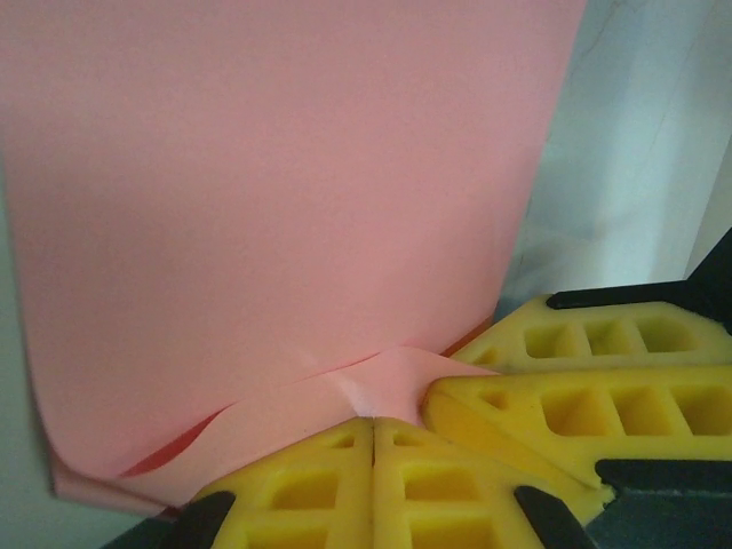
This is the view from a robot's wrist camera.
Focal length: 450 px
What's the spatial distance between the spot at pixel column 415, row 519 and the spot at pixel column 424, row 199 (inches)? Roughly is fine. 2 inches
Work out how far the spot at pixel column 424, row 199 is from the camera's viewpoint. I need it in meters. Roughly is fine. 0.08 meters
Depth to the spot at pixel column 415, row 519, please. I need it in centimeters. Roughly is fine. 6 centimeters
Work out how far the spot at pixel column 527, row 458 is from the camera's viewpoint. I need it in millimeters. 80 millimeters
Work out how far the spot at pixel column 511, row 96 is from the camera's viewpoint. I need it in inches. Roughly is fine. 4 inches
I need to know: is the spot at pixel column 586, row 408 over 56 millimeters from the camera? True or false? true
